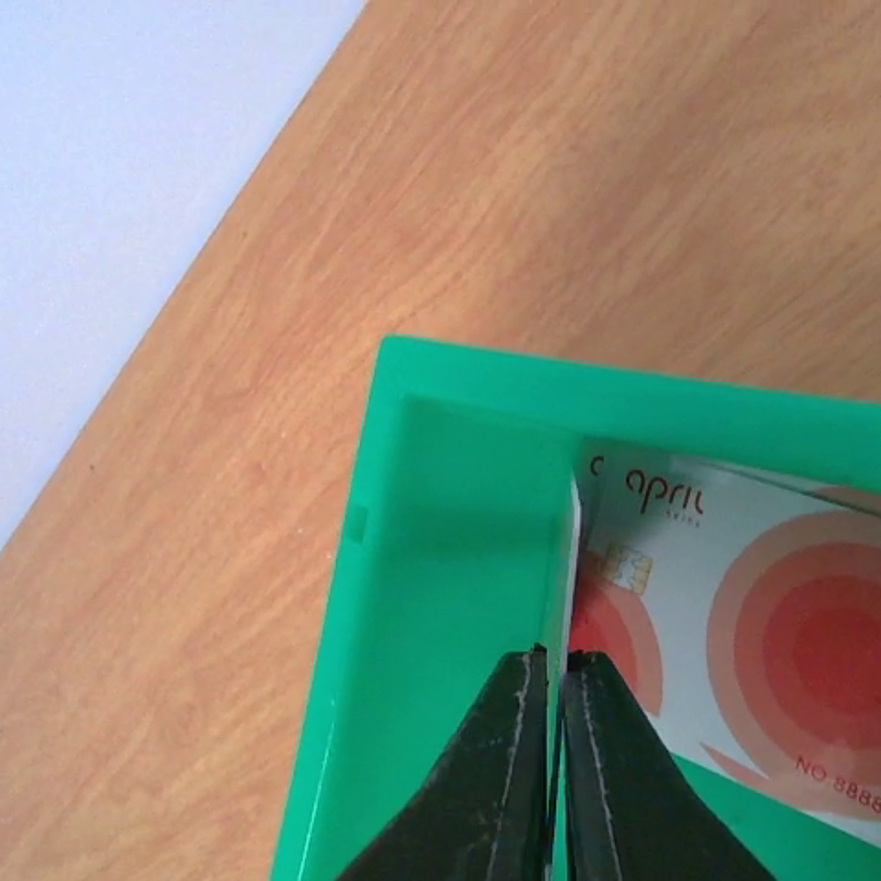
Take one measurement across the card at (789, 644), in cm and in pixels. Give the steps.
Actual size ~ 5.7 cm
Endpoints: (745, 785), (834, 505)
Size in pixels = sqrt((834 - 745)**2 + (785 - 505)**2) = 294 px
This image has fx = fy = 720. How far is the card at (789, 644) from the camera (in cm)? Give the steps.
Distance from the camera = focal length * actual size / size in pixels = 720 * 5.7 / 294 = 14.0 cm
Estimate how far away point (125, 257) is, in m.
0.325
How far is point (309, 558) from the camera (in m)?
0.262
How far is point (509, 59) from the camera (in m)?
0.233
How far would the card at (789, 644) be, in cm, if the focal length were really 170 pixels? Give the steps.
Distance from the camera = focal length * actual size / size in pixels = 170 * 5.7 / 294 = 3.3 cm
